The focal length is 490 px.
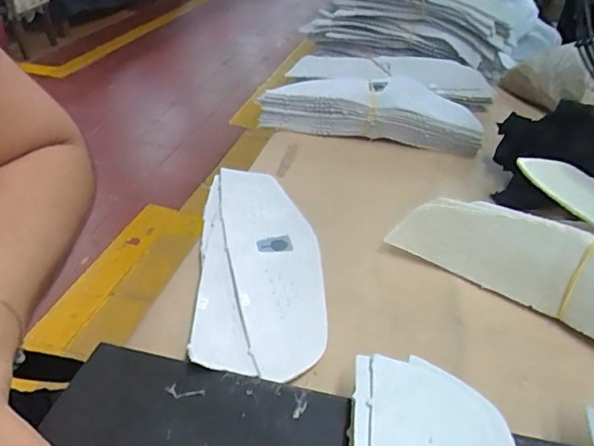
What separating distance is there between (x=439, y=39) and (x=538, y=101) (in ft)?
0.432

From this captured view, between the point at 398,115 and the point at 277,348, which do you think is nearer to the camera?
the point at 277,348

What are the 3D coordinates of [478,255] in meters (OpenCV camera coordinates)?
(0.115, 0.021, 0.312)

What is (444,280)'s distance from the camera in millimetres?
319

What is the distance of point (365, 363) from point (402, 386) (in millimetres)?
21

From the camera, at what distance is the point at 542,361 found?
10.71 inches

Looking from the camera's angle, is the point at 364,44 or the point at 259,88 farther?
the point at 259,88

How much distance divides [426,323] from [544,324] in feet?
0.231

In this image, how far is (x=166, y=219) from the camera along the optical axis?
158.6 centimetres

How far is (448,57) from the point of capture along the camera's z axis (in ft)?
1.799

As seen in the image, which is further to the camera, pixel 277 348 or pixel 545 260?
pixel 545 260

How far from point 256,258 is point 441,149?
0.769ft

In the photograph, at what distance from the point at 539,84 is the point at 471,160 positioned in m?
0.164

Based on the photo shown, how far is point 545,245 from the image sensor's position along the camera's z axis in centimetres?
29.1

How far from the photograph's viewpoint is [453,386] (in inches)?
8.11

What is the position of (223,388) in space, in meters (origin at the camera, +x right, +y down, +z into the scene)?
(-0.034, 0.076, 0.225)

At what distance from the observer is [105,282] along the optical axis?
1.386 meters

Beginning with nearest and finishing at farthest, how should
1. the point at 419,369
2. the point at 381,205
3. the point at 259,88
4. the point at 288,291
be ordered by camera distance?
the point at 419,369, the point at 288,291, the point at 381,205, the point at 259,88

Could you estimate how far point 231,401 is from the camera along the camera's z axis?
219 millimetres

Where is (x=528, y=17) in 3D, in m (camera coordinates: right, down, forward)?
(0.295, -0.262, 0.626)

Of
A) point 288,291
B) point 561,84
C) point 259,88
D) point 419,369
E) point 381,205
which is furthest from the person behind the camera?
point 259,88

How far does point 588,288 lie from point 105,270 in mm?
1361

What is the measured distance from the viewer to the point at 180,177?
1907 millimetres
